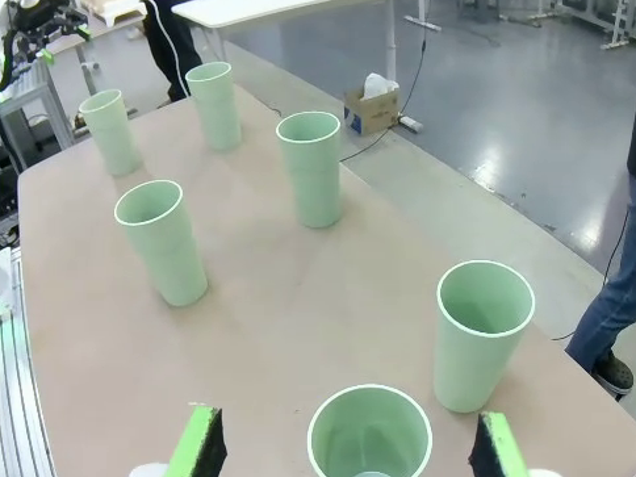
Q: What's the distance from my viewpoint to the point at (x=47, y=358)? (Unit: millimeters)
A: Roughly 588 millimeters.
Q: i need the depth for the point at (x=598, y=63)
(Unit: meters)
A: Roughly 3.492 meters.
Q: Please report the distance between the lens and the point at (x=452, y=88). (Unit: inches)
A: Roughly 125.0 inches.
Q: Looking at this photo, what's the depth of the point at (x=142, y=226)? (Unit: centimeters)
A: Roughly 52.1 centimeters.
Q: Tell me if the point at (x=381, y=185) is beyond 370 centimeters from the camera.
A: No.
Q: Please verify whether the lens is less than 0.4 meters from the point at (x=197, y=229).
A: No.
